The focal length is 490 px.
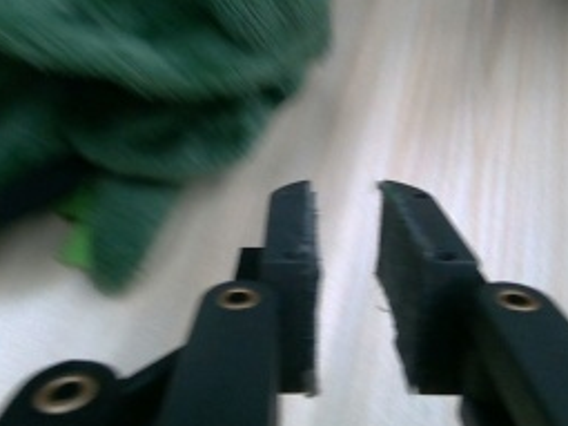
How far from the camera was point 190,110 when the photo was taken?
0.484ft

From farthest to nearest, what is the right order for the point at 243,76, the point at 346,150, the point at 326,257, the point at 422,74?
1. the point at 422,74
2. the point at 346,150
3. the point at 326,257
4. the point at 243,76

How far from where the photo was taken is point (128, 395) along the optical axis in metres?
0.06

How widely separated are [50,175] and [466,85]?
17.8 cm

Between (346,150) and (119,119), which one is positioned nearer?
(119,119)

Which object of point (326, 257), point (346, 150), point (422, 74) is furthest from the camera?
point (422, 74)

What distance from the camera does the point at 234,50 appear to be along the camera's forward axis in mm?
141

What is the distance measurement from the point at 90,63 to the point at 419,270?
0.10 metres

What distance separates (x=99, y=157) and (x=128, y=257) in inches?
1.25

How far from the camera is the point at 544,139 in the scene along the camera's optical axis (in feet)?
0.70

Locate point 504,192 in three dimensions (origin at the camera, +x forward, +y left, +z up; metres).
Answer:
(0.196, -0.091, 0.008)

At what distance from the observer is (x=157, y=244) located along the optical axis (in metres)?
0.17

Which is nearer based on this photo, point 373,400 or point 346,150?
point 373,400

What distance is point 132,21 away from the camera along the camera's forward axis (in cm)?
13.3

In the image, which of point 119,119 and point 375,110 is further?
point 375,110

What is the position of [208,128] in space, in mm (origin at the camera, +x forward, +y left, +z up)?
(150, 23, 26)

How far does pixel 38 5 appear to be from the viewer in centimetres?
12.3

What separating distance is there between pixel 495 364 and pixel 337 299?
0.10 metres

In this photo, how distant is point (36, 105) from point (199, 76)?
0.05 metres

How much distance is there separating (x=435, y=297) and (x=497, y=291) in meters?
0.01

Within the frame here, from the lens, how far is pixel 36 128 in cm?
14.4

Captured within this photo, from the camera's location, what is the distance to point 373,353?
159 mm

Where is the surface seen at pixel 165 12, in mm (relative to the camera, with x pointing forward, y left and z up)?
(134, 33, 56)
